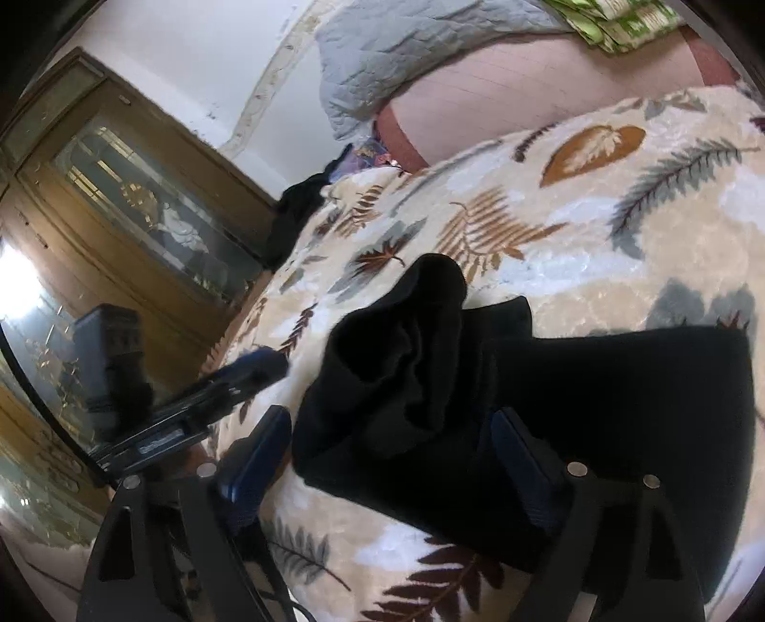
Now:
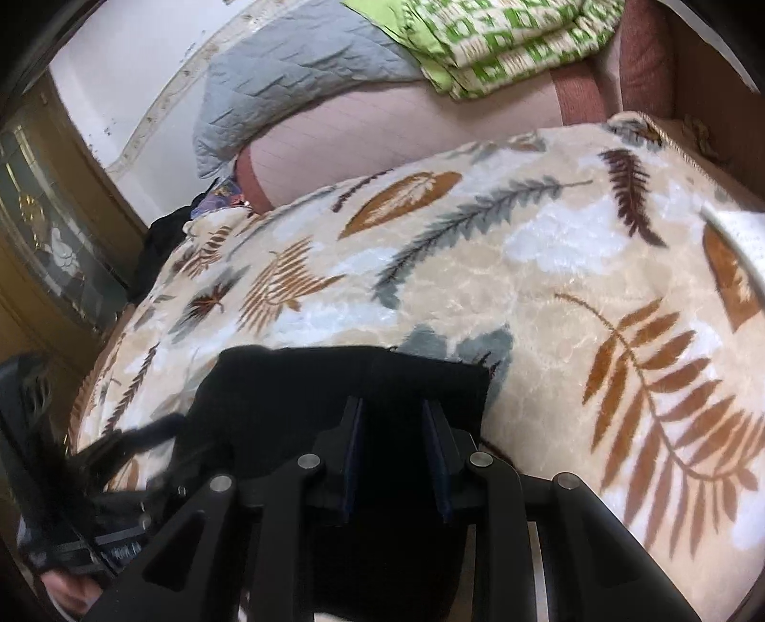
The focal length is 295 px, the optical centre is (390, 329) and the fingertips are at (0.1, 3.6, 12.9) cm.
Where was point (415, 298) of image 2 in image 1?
[658, 250]
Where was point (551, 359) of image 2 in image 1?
out of view
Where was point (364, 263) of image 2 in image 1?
[584, 212]
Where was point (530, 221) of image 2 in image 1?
[733, 183]
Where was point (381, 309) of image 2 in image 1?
[627, 259]
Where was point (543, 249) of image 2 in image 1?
[754, 213]
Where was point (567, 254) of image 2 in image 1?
out of view
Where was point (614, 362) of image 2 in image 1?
out of view
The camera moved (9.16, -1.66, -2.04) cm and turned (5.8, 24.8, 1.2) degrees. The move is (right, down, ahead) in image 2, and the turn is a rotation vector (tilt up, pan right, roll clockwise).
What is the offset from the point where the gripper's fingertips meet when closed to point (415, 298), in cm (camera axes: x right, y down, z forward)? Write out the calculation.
Same point in image 1: (658, 250)
Lens distortion: too large to triangulate
Estimated depth ≈ 22.5 cm
Right of the camera = (x − centre x) × depth ÷ focal length = (415 − 390) × 22.5 ÷ 295 = 1.9 cm
Down from the camera = (y − centre y) × depth ÷ focal length = (298 − 329) × 22.5 ÷ 295 = -2.4 cm
Offset = (right, down, depth) − fingertips = (1.9, -2.4, 22.5) − (0.1, 3.6, 12.9) = (1.8, -6.0, 9.6) cm
Between the fingers? no
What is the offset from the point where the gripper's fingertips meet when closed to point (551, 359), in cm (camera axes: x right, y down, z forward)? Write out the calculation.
Same point in image 1: out of view, so can't triangulate
Estimated depth ≈ 15.0 cm
Right of the camera ≈ 9.2 cm
Down from the camera ≈ 1.7 cm
Offset = (right, down, depth) − fingertips = (9.2, 1.7, 15.0) − (0.1, 3.6, 12.9) = (9.1, -1.9, 2.1) cm
Between the fingers? no
